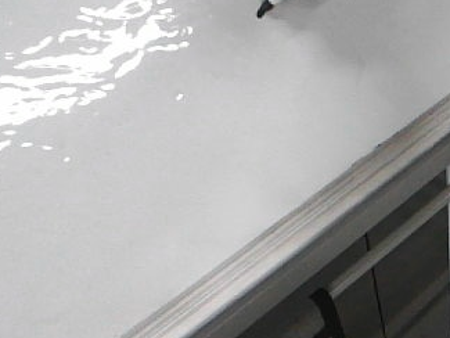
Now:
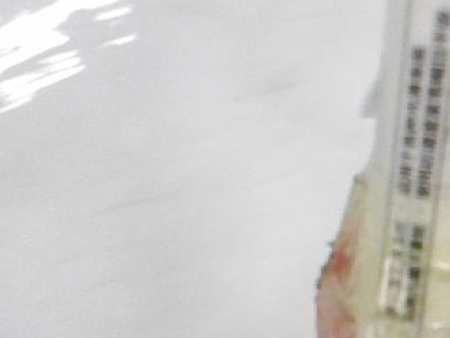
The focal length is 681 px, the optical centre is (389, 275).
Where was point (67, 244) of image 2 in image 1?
[28, 56]
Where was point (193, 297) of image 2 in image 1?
[110, 110]
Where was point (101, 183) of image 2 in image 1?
[54, 22]
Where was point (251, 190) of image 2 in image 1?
[154, 47]
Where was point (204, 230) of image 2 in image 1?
[120, 67]
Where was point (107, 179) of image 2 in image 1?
[58, 20]
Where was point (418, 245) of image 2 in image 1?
out of view
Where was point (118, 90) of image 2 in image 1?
out of view
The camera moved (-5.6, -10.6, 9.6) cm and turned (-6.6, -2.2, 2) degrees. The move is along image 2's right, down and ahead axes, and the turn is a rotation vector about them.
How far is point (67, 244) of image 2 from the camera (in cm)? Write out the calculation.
In image 1: (28, 56)
Lens distortion: too large to triangulate
Depth by eye ≈ 17.4 cm
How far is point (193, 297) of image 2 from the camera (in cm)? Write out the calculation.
In image 1: (110, 110)
Lens distortion: small
Without the rotation = (110, 110) rotated by (6.6, 2.2, -2) degrees = (124, 37)
Shift in y = 37 - 297 = -260 px
Pixels from centre = 37 - 275 = -238 px
Depth = (focal length × move down - pixels from centre × move ahead) / shift = (681 × (-10.6) - (-238) × 9.6) / (-260) = (-7218.6 - (-2284.8)) / (-260) = -4933.8 / (-260) = 19.0 cm
